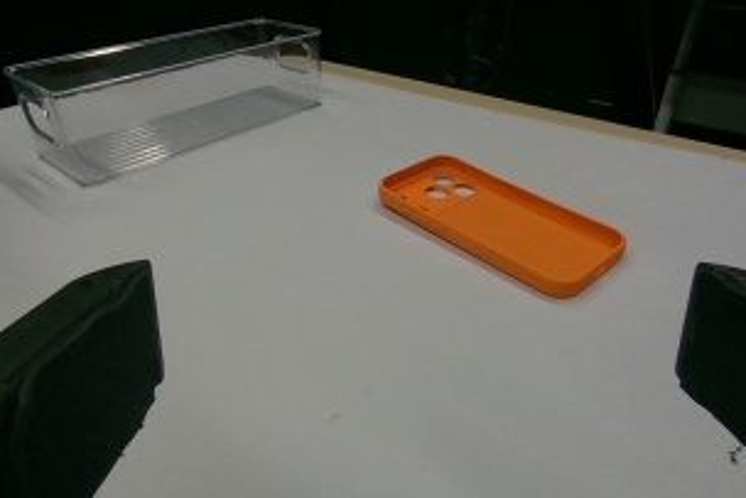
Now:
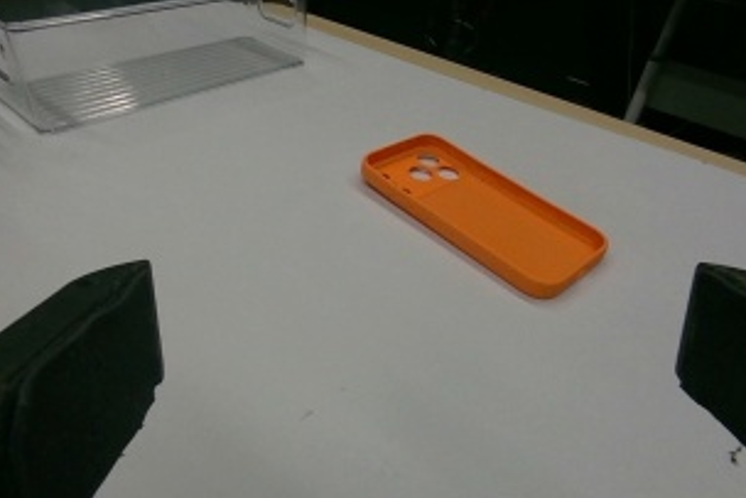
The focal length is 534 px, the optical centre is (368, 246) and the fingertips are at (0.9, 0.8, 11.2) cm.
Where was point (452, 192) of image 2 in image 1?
[468, 206]
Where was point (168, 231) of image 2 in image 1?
[195, 261]
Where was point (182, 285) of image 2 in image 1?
[206, 307]
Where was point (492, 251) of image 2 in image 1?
[508, 256]
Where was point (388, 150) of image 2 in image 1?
[404, 173]
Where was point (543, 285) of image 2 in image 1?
[562, 284]
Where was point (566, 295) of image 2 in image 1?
[587, 292]
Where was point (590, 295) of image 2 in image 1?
[610, 291]
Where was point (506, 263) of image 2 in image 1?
[523, 266]
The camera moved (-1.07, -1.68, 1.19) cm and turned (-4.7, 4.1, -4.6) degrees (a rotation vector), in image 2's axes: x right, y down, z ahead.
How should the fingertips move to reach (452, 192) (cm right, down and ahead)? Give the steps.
Same point in image 1: (468, 206)
Lens distortion: small
With the camera's turn undone = (468, 206) rotated by (4.7, -4.1, 4.6) degrees = (434, 169)
Parallax in y = 169 - 192 = -23 px
Pixels from centre = 169 - 246 = -77 px
Depth = (focal length · move down - pixels from centre · move ahead) / parallax = (534 · (-1.68) - (-77) · 1.19) / (-23) = (-897.12 - (-91.63)) / (-23) = -805.49 / (-23) = 35.0 cm
Right of the camera = (x - centre x) · depth / focal length = (452 - 368) · 35.0 / 534 = 5.5 cm
Down from the camera = (y - centre y) · depth / focal length = (192 - 246) · 35.0 / 534 = -3.5 cm
From the fingertips = (right, down, depth) - fingertips = (5.5, -3.5, 35.0) - (0.9, 0.8, 11.2) = (4.6, -4.3, 23.8) cm
If I closed now, would that point be between the fingertips? no
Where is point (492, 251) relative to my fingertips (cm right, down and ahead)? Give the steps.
Same point in image 1: (508, 256)
Lens distortion: small
With the camera's turn undone = (508, 256) rotated by (4.7, -4.1, 4.6) degrees = (469, 222)
Parallax in y = 222 - 251 = -29 px
Pixels from centre = 222 - 246 = -24 px
Depth = (focal length · move down - pixels from centre · move ahead) / parallax = (534 · (-1.68) - (-24) · 1.19) / (-29) = (-897.12 - (-28.56)) / (-29) = -868.56 / (-29) = 30.0 cm
Right of the camera = (x - centre x) · depth / focal length = (492 - 368) · 30.0 / 534 = 7.0 cm
Down from the camera = (y - centre y) · depth / focal length = (251 - 246) · 30.0 / 534 = 0.3 cm
From the fingertips = (right, down, depth) - fingertips = (7.0, 0.3, 30.0) - (0.9, 0.8, 11.2) = (6.1, -0.5, 18.8) cm
If I closed now, would that point be between the fingertips? no
